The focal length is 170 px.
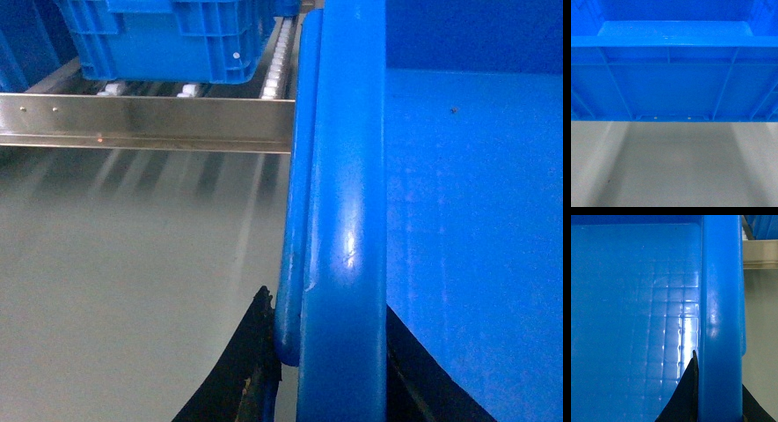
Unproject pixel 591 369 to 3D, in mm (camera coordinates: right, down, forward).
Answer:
(-109, 66, 233)

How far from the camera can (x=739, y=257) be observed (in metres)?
0.073

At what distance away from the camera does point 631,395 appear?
0.215 meters

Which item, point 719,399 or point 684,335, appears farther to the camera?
point 684,335

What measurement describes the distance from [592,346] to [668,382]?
0.375 feet

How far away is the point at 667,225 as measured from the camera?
0.281 m

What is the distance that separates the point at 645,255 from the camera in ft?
0.885

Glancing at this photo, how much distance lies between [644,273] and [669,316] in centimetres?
7.8

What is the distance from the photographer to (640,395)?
21.4cm

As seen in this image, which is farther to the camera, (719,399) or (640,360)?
(640,360)

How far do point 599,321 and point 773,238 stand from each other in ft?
1.765

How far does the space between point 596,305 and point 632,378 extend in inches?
4.59

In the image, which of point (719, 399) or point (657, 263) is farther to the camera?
point (657, 263)

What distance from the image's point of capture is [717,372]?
64mm

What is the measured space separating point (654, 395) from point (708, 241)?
19.5cm

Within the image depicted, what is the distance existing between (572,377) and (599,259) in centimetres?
17.7

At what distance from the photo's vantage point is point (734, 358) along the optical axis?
0.064 meters

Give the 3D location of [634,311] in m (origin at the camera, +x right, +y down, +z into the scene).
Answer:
(-0.056, -0.010, 0.247)

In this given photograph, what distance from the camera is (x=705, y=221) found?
0.077m

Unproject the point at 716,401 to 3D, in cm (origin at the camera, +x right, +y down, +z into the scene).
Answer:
(1.5, 3.0, 6.1)

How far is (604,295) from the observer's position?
0.851ft
